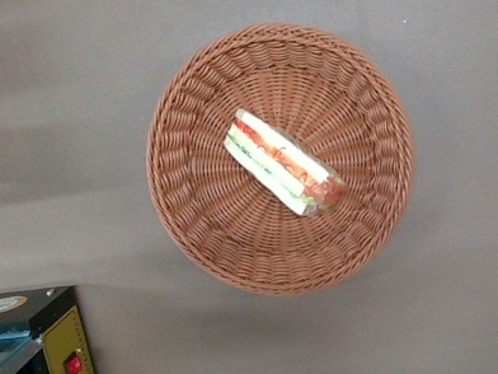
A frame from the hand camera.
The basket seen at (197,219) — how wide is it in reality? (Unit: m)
That'd be about 0.290 m.

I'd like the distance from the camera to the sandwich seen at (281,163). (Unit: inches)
Estimated at 19.7 in.

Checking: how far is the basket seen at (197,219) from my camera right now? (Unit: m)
0.589 m from the camera.

